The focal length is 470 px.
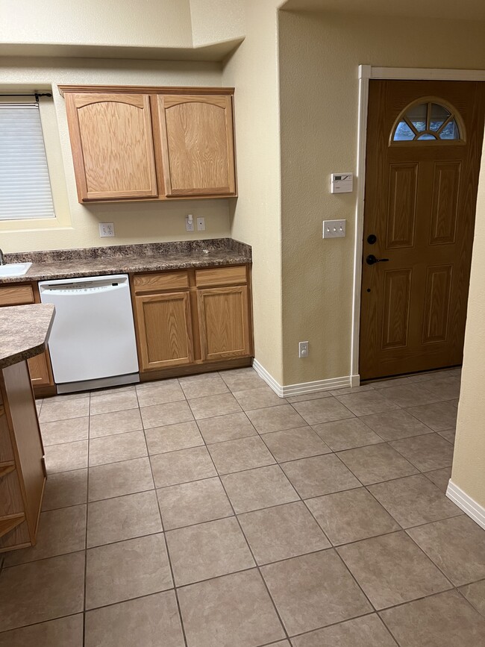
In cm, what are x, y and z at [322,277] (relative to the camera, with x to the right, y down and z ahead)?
(54, -31, 314)

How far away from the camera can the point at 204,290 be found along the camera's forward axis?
11.7ft

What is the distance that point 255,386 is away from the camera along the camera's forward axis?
3518 mm

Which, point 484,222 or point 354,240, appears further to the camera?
point 354,240

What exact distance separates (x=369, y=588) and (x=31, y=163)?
3650mm

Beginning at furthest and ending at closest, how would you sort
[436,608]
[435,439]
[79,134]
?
[79,134], [435,439], [436,608]

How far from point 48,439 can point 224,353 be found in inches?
57.1

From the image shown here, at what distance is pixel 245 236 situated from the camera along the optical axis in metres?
3.70

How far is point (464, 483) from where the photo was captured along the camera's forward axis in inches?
82.4

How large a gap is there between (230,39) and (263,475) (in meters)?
2.85

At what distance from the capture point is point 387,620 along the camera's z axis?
5.18ft

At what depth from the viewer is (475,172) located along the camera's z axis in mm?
3285

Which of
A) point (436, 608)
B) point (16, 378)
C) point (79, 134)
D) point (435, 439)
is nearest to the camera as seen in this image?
point (436, 608)

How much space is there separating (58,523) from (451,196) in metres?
3.15

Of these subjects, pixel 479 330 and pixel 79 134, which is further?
pixel 79 134

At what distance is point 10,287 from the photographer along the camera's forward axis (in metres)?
3.16

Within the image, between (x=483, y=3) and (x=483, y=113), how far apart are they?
697mm

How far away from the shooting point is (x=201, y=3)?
323cm

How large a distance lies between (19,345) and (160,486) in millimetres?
1088

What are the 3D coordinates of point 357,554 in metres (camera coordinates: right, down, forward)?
(0.46, 0.93, 1.88)

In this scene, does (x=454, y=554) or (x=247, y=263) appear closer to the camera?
(x=454, y=554)

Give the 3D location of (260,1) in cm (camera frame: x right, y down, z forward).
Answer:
(11, -195, 282)

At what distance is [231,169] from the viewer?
12.0 ft
